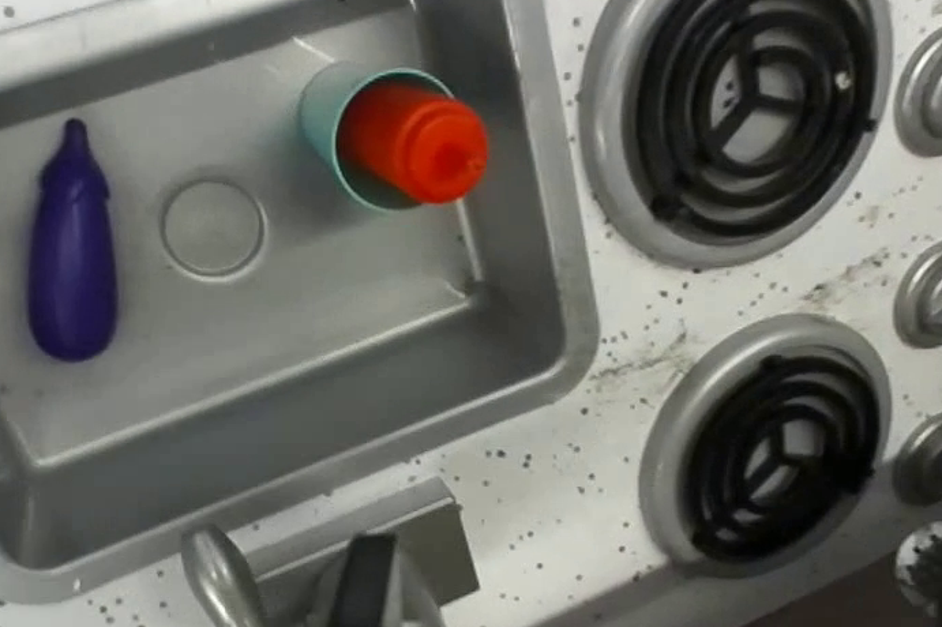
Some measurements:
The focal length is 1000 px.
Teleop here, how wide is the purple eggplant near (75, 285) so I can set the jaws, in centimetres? ~2.7 cm.
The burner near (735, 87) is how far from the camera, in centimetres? ~37.4 cm.
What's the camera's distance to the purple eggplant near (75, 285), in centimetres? ~36.1 cm.
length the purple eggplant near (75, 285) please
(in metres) ~0.086 m.
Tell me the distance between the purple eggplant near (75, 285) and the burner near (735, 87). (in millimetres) ~253 mm.
